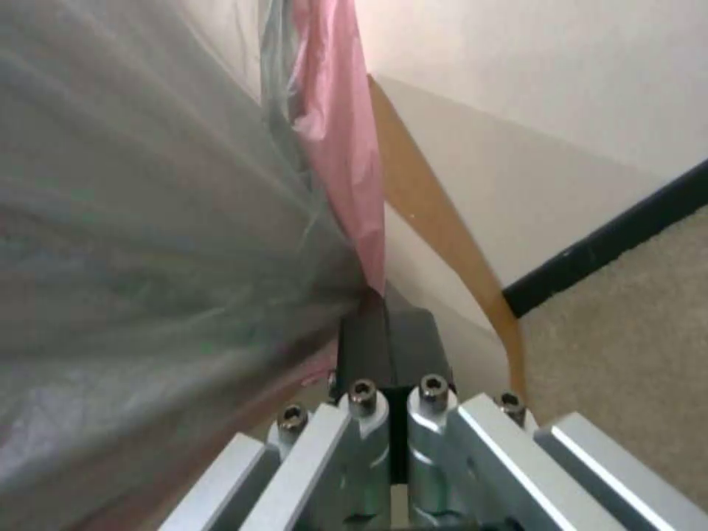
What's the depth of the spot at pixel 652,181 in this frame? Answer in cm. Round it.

55 cm.

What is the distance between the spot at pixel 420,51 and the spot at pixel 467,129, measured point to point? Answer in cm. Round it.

About 12 cm apart.

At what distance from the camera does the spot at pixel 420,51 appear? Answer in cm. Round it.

Close to 58 cm.

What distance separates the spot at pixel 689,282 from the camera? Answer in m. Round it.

About 0.48 m.

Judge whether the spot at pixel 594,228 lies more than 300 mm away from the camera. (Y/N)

Y

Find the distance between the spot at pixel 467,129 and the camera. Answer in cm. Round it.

Roughly 60 cm.

